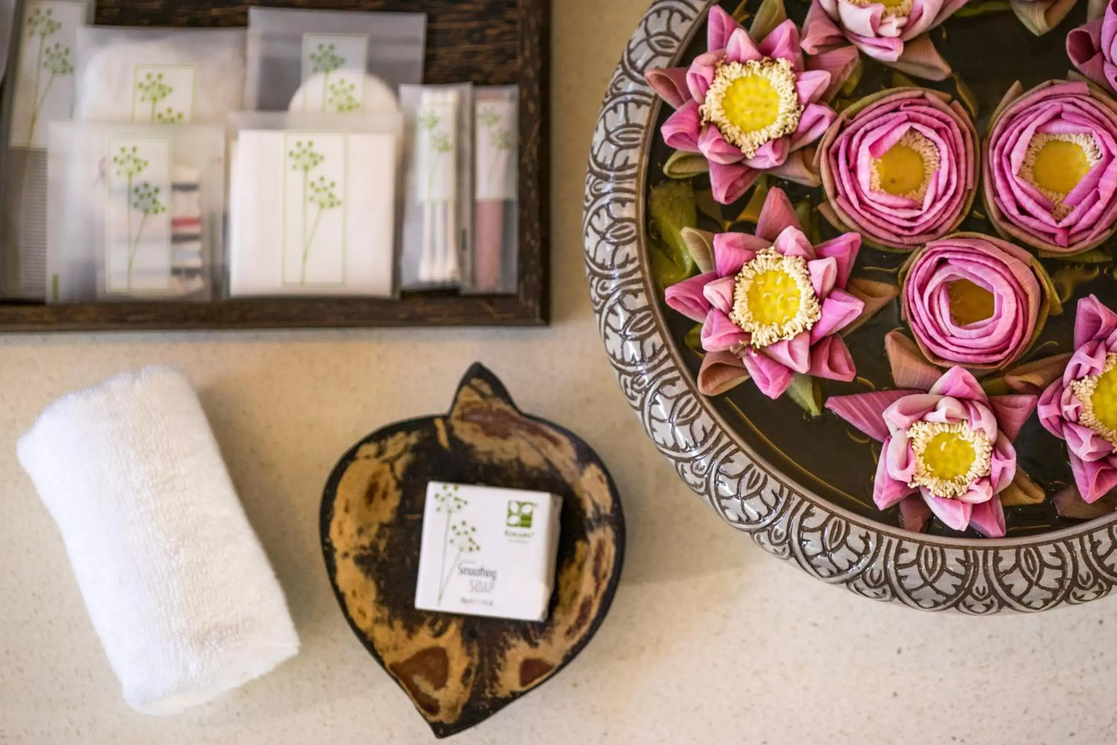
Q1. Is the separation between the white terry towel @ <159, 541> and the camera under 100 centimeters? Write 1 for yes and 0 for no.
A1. 1

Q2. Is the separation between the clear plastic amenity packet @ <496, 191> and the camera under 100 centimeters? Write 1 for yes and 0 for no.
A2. 1

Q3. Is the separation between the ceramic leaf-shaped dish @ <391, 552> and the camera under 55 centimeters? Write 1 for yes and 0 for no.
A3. 1

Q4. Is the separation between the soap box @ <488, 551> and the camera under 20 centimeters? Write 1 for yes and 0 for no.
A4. 0

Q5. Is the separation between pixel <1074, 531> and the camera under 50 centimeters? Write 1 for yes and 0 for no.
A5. 1

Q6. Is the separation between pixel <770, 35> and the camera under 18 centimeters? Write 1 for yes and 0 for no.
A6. 0

